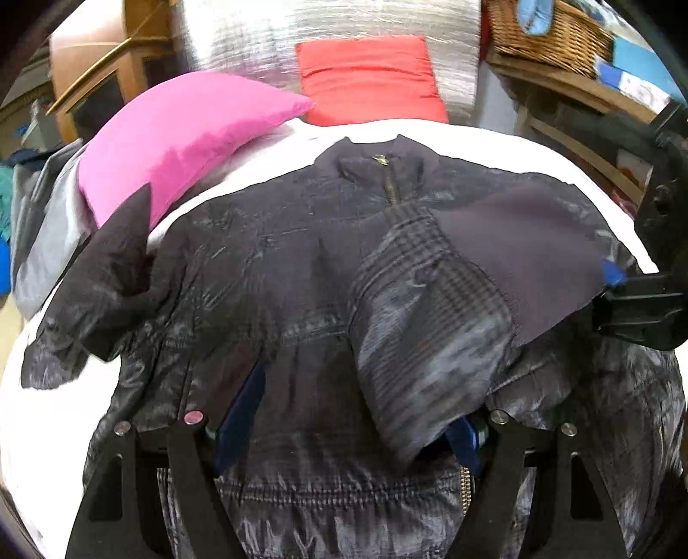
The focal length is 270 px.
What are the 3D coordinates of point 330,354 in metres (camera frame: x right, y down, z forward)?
(-0.008, 0.034, 0.151)

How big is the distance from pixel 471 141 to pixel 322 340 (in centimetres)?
49.8

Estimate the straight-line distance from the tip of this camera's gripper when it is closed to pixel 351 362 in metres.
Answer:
0.02

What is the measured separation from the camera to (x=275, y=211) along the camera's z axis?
0.26 metres

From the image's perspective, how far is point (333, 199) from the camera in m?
0.25

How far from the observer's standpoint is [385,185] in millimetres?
262

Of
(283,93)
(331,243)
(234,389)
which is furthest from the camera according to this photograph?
(283,93)

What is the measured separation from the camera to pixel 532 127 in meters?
0.69

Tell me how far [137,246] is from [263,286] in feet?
0.38

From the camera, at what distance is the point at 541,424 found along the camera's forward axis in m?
0.10

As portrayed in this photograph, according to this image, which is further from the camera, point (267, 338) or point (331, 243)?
point (331, 243)

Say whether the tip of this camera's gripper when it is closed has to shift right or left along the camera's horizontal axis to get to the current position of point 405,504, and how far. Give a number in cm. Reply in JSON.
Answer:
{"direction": "right", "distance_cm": 2.8}

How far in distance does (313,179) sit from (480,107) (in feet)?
3.03

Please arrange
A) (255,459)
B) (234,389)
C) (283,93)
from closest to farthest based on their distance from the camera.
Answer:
(234,389)
(255,459)
(283,93)

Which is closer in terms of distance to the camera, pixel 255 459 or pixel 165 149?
pixel 255 459

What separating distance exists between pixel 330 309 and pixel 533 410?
0.461 feet

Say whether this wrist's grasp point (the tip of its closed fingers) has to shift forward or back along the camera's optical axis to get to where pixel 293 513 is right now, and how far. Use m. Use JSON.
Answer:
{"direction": "back", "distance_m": 0.039}

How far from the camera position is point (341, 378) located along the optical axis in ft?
0.46

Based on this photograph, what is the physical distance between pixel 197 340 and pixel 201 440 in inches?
4.89

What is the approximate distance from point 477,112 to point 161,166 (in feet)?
3.44

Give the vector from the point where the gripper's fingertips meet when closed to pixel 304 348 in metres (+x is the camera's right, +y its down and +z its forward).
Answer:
(-0.024, -0.003, 0.026)

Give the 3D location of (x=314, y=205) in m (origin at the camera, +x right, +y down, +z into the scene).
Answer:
(-0.029, -0.090, 0.252)

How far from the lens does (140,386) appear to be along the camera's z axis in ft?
0.44

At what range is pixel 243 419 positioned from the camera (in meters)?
0.08

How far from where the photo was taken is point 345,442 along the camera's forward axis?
0.377 ft

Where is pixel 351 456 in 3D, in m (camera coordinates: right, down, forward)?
(0.003, 0.077, 0.109)

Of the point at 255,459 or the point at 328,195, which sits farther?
the point at 328,195
